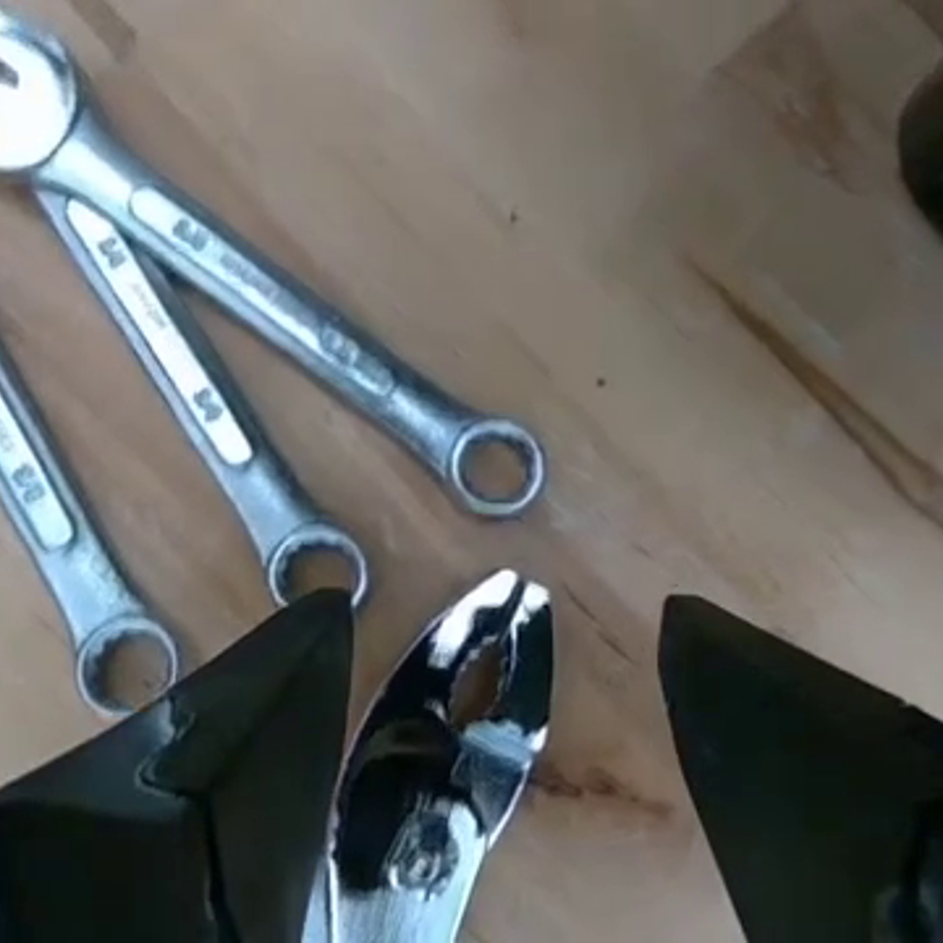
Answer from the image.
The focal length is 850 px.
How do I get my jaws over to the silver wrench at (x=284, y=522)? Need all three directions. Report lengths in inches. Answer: Estimate: 1.3 in to the left, 0.2 in up and 0.7 in forward.
